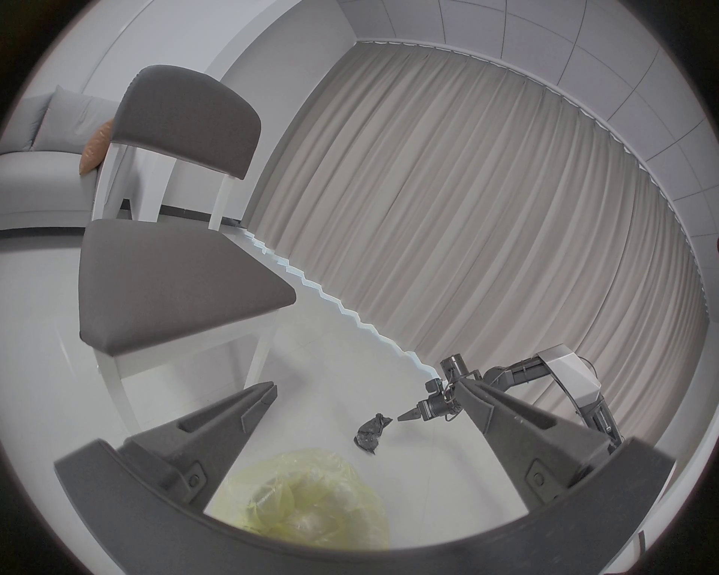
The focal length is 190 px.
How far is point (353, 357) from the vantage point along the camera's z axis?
108.6 centimetres

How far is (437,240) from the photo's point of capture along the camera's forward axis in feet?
4.341

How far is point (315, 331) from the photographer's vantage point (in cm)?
113.1

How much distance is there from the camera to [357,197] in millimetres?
1536

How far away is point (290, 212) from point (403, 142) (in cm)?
121.1

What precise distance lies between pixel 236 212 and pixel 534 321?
2974 millimetres

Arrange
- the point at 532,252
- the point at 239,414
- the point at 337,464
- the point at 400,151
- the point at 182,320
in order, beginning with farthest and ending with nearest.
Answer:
the point at 400,151
the point at 532,252
the point at 337,464
the point at 182,320
the point at 239,414

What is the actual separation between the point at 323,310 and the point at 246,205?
159.8 cm

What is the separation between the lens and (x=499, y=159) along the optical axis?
1.111 meters

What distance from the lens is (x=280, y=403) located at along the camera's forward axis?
0.595 meters

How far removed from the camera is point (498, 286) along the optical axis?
1197 mm

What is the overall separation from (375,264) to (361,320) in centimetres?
45.9

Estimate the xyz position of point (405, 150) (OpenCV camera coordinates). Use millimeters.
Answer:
(369, -1113, 1334)

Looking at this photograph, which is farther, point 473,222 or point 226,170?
point 473,222

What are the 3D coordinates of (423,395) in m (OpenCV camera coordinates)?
(0.394, 0.658, 1.073)

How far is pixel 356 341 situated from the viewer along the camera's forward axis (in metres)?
1.261

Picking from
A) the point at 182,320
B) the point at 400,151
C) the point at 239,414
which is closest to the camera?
the point at 239,414

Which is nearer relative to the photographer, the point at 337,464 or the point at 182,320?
the point at 182,320

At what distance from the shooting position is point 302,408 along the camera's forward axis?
62.1 centimetres

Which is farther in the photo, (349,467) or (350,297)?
(350,297)

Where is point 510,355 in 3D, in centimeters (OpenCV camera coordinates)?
(111.3, 49.2, 116.7)

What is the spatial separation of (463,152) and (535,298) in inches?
47.44

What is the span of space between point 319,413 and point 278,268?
135.5cm
